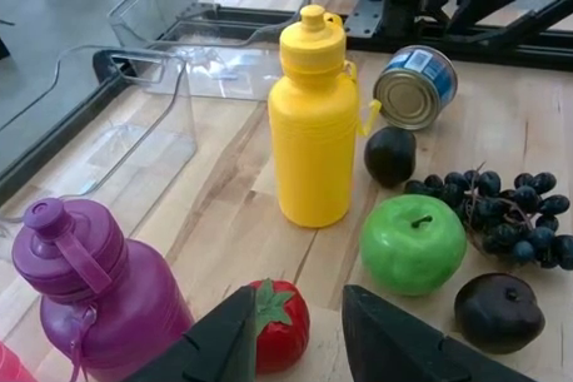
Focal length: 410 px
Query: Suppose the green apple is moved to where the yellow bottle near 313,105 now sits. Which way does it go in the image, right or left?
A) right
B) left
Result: B
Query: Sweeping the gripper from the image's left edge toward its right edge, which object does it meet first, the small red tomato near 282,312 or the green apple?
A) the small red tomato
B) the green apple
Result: A
